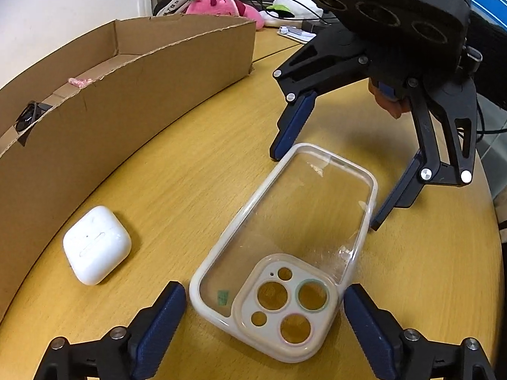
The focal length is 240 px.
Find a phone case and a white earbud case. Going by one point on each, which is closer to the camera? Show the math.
Phone case: at (287, 248), depth ~ 14.4 cm
White earbud case: at (96, 244), depth ~ 11.2 cm
Comparison: 11.2 < 14.4
Closer to the camera: white earbud case
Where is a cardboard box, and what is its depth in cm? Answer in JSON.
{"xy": [88, 141], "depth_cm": 11.5}
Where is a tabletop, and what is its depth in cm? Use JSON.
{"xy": [199, 172], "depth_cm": 17.1}
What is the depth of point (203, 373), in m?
0.100
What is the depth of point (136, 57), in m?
0.305
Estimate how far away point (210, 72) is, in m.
0.192
